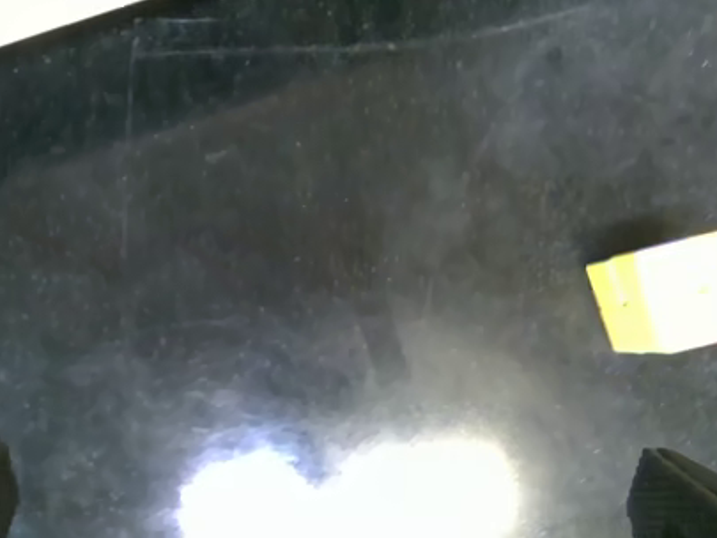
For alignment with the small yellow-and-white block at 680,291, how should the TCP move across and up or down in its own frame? Right 0.182 m / down 0.063 m.
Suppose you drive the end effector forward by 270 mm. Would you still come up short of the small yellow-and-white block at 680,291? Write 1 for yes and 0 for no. 0
